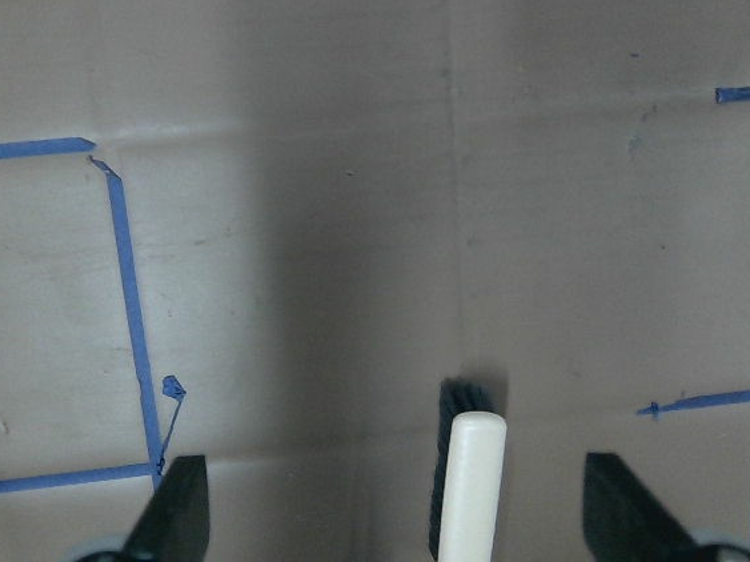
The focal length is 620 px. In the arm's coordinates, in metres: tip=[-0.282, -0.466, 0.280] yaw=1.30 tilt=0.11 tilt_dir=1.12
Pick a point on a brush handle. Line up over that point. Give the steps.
Brush handle: at (477, 438)
Spot straight below the gripper: (329, 271)
Error right in the picture: about 0.096 m
Error up in the picture: about -0.109 m
Picture right, in the arm's axes = (cos(yaw), sin(yaw)) = (cos(1.30), sin(1.30)) = (0.267, 0.964)
Picture up, in the arm's axes = (-sin(yaw), cos(yaw)) = (-0.964, 0.267)
Move = error right * picture right + error up * picture up = 0.096 * (0.267, 0.964) + (-0.109) * (-0.964, 0.267) = (0.131, 0.063) m
Target = tip + move = (-0.282, -0.466) + (0.131, 0.063) = (-0.151, -0.403) m
Distance to move = sqrt(0.131^2 + 0.063^2) = 0.145 m
Already lined up (within 0.02 m)? 0.145 >= 0.02, so no
